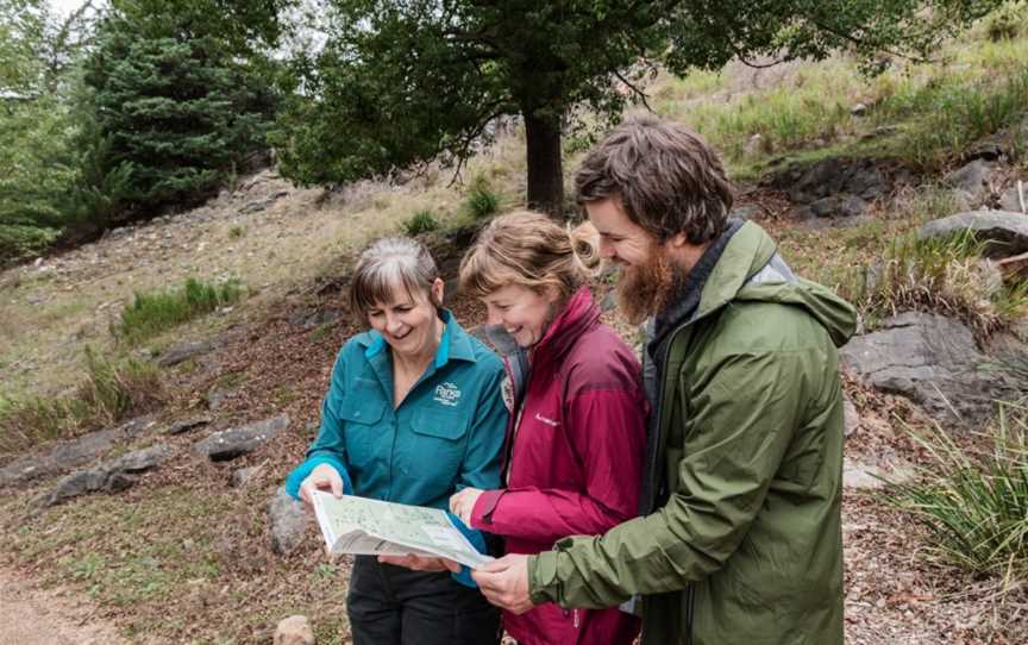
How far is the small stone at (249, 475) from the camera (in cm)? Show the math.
Opposite edges: (229, 479), (262, 472)
Actual size: about 26.4 cm
Size in pixels = sqrt((262 - 229)^2 + (479 - 472)^2) = 34 px
Focal length: about 730 px
Distance from the camera = focal length * actual size / size in pixels = 730 * 26.4 / 34 = 566.8 cm
